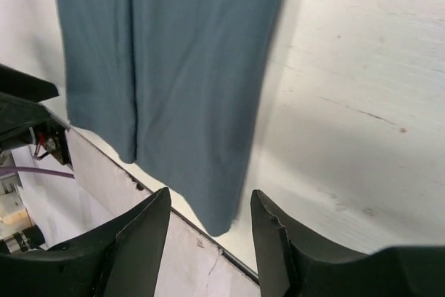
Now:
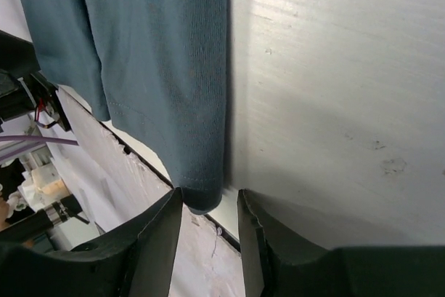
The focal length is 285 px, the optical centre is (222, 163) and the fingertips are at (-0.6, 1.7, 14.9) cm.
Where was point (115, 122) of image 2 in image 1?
[145, 167]
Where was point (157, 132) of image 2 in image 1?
[184, 177]
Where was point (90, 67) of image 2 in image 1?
[127, 123]
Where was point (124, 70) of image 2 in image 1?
[163, 130]
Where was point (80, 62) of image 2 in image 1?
[117, 119]
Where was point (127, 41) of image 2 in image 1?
[175, 109]
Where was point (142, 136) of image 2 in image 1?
[167, 179]
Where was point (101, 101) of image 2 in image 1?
[130, 149]
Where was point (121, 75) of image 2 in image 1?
[160, 134]
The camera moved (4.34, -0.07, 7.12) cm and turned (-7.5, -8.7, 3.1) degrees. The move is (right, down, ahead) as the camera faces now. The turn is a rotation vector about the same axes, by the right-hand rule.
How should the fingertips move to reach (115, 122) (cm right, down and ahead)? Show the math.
Match in image 1: (145, 167)
Lens distortion: small
Corrected for the turn = (145, 167) rotated by (7.5, 8.7, -3.1) degrees = (189, 133)
Parallax in x = 189 − 115 = 74 px
Pixels from centre = 189 − 222 = -33 px
Depth = (focal length × move right − pixels from centre × move ahead) ÷ parallax = (285 × 4.34 − (-33) × 7.12) ÷ 74 = (1236.9 − (-234.96)) ÷ 74 = 1471.86 ÷ 74 = 19.9 cm
Right of the camera = (x − centre x) × depth ÷ focal length = (115 − 222) × 19.9 ÷ 285 = -7.5 cm
Down from the camera = (y − centre y) × depth ÷ focal length = (122 − 163) × 19.9 ÷ 285 = -2.9 cm
Offset = (right, down, depth) − fingertips = (-7.5, -2.9, 19.9) − (-0.6, 1.7, 14.9) = (-6.9, -4.6, 5.0) cm
Between the fingers? no
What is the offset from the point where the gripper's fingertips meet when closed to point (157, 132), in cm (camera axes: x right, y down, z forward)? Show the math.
Match in image 1: (184, 177)
Lens distortion: small
Corrected for the turn = (184, 177) rotated by (7.5, 8.7, -3.1) degrees = (227, 140)
Parallax in x = 227 − 157 = 70 px
Pixels from centre = 227 − 222 = 5 px
Depth = (focal length × move right − pixels from centre × move ahead) ÷ parallax = (285 × 4.34 − 5 × 7.12) ÷ 70 = (1236.9 − 35.6) ÷ 70 = 1201.3 ÷ 70 = 17.2 cm
Right of the camera = (x − centre x) × depth ÷ focal length = (157 − 222) × 17.2 ÷ 285 = -3.9 cm
Down from the camera = (y − centre y) × depth ÷ focal length = (132 − 163) × 17.2 ÷ 285 = -1.9 cm
Offset = (right, down, depth) − fingertips = (-3.9, -1.9, 17.2) − (-0.6, 1.7, 14.9) = (-3.3, -3.6, 2.3) cm
Between the fingers? no
